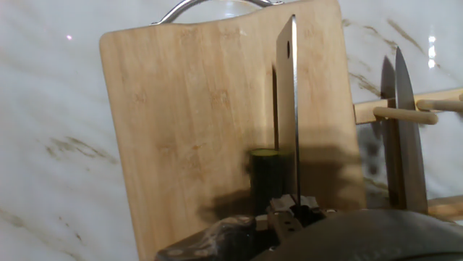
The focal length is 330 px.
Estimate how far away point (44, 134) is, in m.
0.345
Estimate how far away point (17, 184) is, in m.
0.349
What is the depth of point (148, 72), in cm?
32.0
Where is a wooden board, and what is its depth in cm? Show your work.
Pixel: (189, 75)
Edges: (118, 148), (352, 109)
Span in the image = √((352 − 118)² + (148 − 109)²) = 237 px
Physical span ≈ 23.4 cm
Distance = focal length × physical span ÷ span in the image = 330 × 23.4 ÷ 237 = 32.6 cm
